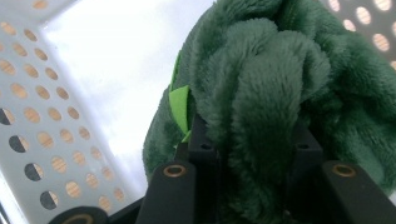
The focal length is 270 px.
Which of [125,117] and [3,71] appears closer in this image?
[3,71]

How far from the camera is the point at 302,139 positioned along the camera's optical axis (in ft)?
0.26

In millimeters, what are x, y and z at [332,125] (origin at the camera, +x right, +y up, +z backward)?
(46, -5, -89)

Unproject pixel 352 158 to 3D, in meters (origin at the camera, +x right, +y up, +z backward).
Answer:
(0.051, -0.015, -0.086)

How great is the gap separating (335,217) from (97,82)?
0.16m

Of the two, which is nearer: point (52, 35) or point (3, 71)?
point (3, 71)

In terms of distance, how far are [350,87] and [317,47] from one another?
0.065ft

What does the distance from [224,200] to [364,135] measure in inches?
2.22

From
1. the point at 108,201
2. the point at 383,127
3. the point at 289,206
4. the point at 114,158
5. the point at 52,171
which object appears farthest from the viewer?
the point at 114,158

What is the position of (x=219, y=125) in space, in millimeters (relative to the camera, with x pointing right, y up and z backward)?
(7, -4, -80)

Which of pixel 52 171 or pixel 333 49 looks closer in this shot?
pixel 333 49

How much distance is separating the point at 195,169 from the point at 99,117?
0.13m

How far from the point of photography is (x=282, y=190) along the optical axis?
0.08m

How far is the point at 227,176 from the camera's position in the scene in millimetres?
81

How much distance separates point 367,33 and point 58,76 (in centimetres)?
17.5

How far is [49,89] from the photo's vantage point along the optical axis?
0.530ft

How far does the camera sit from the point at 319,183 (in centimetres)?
6.9

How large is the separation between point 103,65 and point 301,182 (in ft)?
0.49

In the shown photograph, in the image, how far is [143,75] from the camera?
17.7 cm

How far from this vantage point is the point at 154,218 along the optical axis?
56 mm

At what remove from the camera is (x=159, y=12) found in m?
0.17

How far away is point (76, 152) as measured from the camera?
15.3cm

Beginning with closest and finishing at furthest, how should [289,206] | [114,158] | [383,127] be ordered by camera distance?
1. [289,206]
2. [383,127]
3. [114,158]
